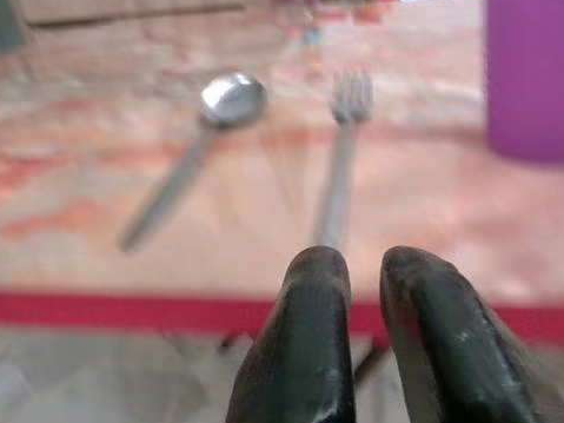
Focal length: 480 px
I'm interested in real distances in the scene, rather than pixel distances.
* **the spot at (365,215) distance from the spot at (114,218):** 10 centimeters.
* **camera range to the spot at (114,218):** 19 centimeters.
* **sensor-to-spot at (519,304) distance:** 14 centimeters.
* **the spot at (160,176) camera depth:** 22 centimeters.
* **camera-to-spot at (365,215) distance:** 17 centimeters.
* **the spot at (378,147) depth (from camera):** 22 centimeters.
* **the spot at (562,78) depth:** 19 centimeters.
